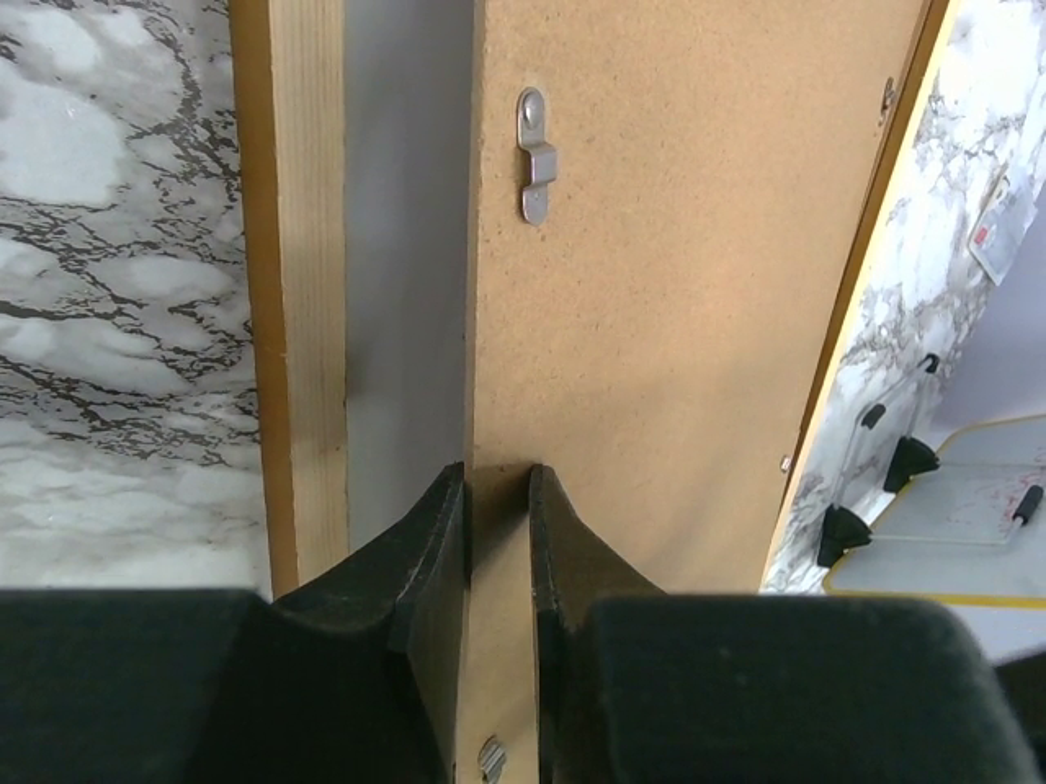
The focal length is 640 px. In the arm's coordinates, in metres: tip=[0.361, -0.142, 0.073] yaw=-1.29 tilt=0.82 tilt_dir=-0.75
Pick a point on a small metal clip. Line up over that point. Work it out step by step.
Small metal clip: pixel (543, 159)
Spot straight below the gripper: (499, 480)
Error right in the image ≈ 0.010 m
Error up in the image ≈ 0.070 m
Image right, in the arm's axes = (cos(yaw), sin(yaw)) = (cos(-1.29), sin(-1.29)) = (0.277, -0.961)
Image up, in the arm's axes = (-sin(yaw), cos(yaw)) = (0.961, 0.277)
Move = error right · image right + error up · image up = 0.010 · (0.277, -0.961) + 0.070 · (0.961, 0.277) = (0.070, 0.010) m
New position = tip + move = (0.361, -0.142) + (0.070, 0.010) = (0.431, -0.132) m
Length of the move = √(0.070² + 0.010²) = 0.071 m
Lined up before the move (within 0.02 m)? 0.071 ≥ 0.02, so no
